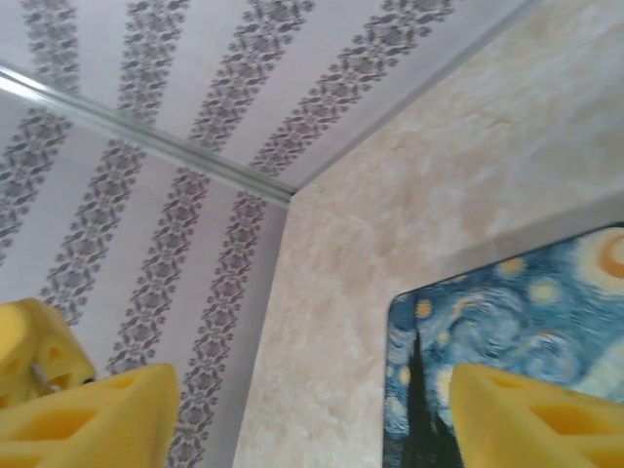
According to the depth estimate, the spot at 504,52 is 389 mm from the camera.
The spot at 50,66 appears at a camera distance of 643 mm.
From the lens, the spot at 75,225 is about 671 mm away.
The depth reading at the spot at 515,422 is 65 mm.
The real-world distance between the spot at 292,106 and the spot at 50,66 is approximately 417 mm.
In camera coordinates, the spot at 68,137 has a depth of 700 mm.
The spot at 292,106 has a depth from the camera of 634 mm.
